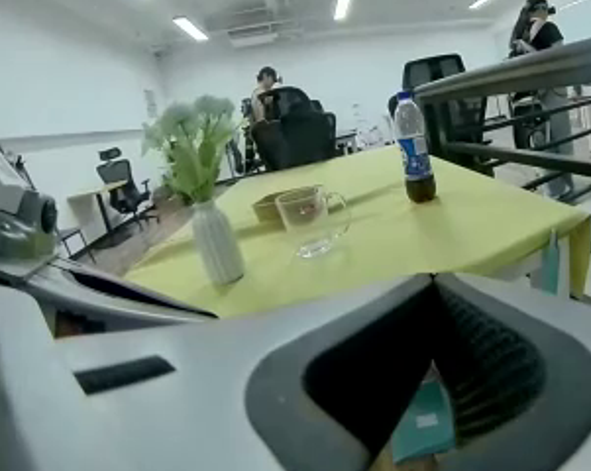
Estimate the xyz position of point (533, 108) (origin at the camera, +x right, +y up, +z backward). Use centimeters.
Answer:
(142.2, 71.6, -129.3)

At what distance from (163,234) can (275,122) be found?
3179 mm

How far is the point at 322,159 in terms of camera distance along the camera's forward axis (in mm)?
1526

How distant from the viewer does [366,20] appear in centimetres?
454.3

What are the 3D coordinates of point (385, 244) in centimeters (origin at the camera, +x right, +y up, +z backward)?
(13.6, -1.8, -46.3)

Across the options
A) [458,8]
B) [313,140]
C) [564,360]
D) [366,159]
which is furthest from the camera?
[458,8]

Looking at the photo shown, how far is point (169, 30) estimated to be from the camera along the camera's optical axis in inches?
206.25

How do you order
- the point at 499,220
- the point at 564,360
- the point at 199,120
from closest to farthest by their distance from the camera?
the point at 564,360 → the point at 499,220 → the point at 199,120

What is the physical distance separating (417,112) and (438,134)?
0.604 m

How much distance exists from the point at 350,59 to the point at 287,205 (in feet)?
18.010

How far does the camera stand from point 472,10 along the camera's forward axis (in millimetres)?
3744

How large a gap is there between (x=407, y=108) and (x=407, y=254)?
11.40 inches

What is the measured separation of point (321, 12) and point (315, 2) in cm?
23.0

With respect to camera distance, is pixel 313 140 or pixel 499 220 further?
pixel 313 140

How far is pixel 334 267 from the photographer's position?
1.486 feet

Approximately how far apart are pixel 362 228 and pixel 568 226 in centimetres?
35.1

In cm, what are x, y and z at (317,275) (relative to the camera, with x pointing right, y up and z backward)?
(2.9, -5.7, -45.0)

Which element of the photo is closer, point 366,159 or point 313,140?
point 366,159

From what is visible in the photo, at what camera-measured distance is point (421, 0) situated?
13.295 ft

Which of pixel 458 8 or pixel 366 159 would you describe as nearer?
pixel 366 159

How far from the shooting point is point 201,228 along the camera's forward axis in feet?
1.603

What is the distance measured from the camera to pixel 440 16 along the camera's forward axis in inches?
157.67

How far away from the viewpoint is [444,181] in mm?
635
